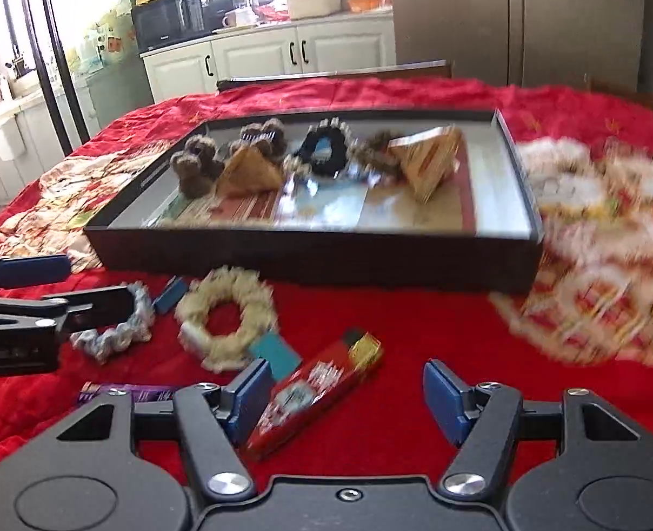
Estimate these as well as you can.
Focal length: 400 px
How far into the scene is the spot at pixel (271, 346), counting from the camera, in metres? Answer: Its depth is about 0.203 metres.
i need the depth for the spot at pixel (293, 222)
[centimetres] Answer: 29.6 centimetres, roughly.
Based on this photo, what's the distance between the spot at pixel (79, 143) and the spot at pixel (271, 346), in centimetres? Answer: I get 202.3 centimetres.
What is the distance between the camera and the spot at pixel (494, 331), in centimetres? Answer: It's 20.0 centimetres away.
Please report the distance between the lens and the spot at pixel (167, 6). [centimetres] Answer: Its depth is about 162.3 centimetres.
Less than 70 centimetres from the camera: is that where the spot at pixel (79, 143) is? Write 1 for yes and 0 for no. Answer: 0
